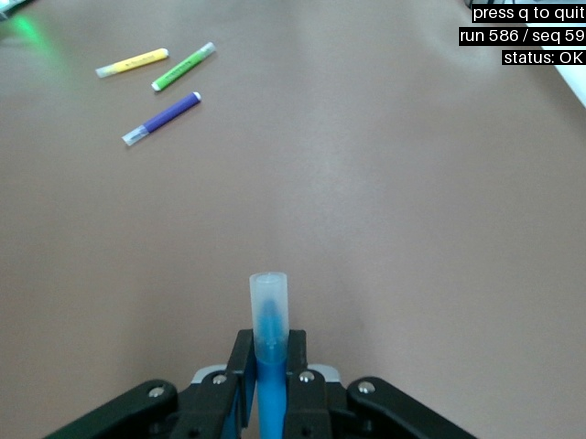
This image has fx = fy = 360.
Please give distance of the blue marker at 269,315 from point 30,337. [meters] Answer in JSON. {"result_m": 0.369}
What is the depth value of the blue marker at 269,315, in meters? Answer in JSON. {"result_m": 0.145}
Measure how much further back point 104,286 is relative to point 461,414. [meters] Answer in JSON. {"result_m": 0.119}
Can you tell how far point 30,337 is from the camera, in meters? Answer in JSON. {"result_m": 0.377}
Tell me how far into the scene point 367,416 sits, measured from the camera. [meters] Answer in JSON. {"result_m": 0.102}
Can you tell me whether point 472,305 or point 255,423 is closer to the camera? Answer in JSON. {"result": "point 255,423"}
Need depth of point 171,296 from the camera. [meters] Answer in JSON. {"result_m": 0.375}
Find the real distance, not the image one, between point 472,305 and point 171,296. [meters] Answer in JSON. {"result_m": 0.297}
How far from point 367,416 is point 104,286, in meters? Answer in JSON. {"result_m": 0.376}
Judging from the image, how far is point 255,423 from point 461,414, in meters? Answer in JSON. {"result_m": 0.162}
